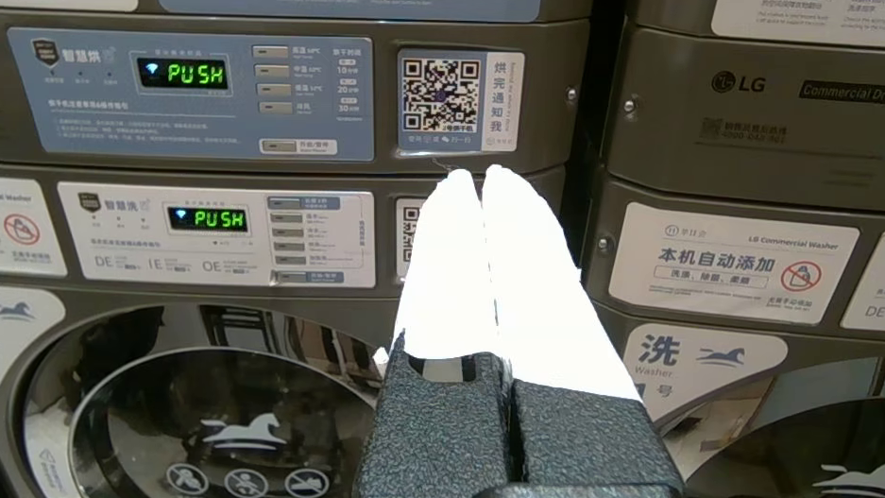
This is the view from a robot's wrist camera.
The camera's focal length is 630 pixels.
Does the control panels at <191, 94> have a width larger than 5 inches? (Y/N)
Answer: N
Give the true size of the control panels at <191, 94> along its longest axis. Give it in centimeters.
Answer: 28 centimeters
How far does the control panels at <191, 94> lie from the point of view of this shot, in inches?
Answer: 20 inches
